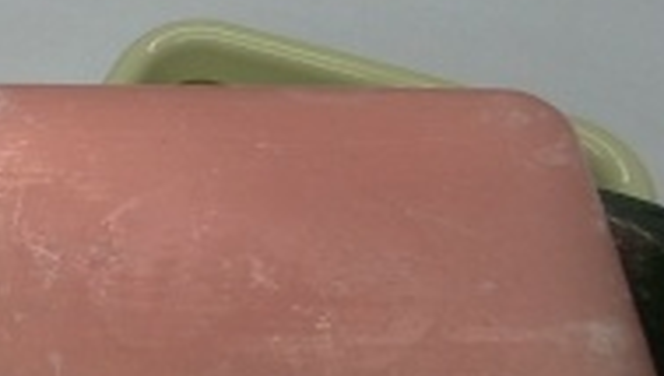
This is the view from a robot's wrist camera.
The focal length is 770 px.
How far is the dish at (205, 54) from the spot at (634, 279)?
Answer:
~12.6cm.
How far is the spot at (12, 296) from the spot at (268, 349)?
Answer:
~2.5cm.
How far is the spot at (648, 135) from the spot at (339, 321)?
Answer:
~17.0cm.
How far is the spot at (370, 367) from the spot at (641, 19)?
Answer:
~20.4cm.
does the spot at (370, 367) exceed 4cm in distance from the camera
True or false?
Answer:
True.
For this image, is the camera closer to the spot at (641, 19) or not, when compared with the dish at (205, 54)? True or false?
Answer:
False.
